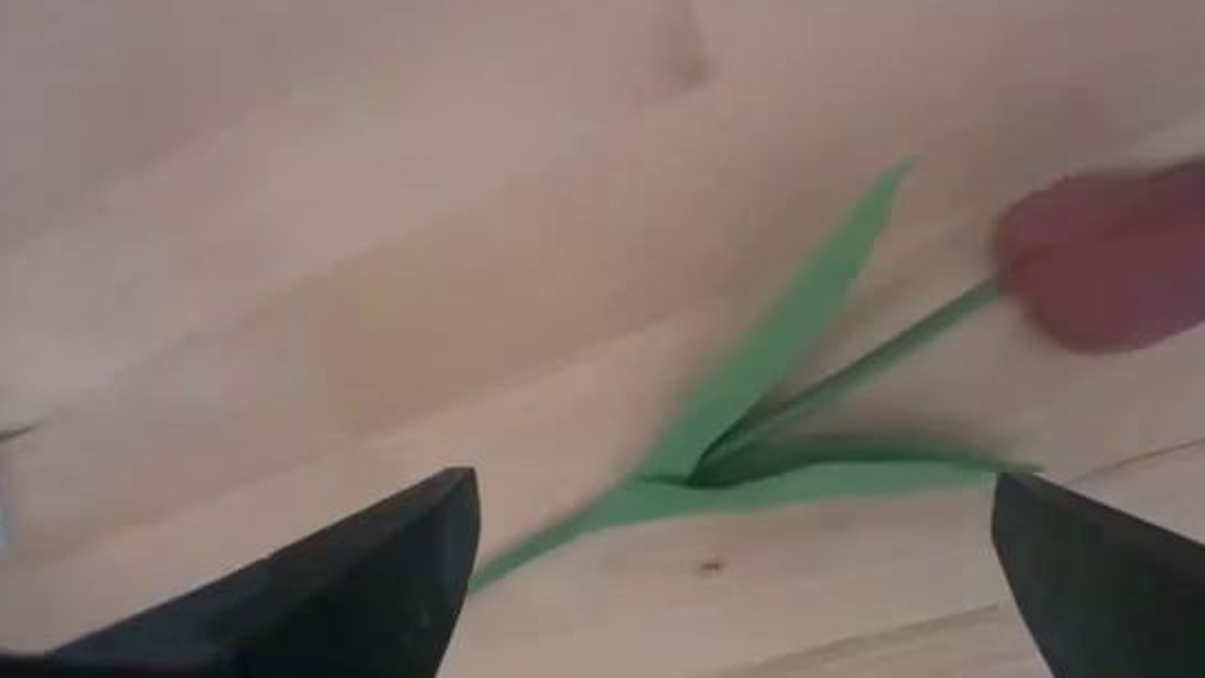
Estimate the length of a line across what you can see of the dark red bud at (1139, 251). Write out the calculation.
Actual size ≈ 3.6 cm
Edges: (1102, 170), (1177, 332)
Apparent size = √((1177 − 1102)² + (332 − 170)²) = 179 px
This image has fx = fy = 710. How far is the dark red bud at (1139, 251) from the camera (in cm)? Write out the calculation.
Distance from the camera = focal length × actual size / apparent size = 710 × 3.6 / 179 = 14.3 cm
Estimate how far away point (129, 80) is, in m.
0.189
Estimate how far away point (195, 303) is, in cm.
20.2
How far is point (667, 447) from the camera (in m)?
0.180
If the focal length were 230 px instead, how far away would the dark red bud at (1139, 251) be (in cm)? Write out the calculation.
Distance from the camera = focal length × actual size / apparent size = 230 × 3.6 / 179 = 4.6 cm
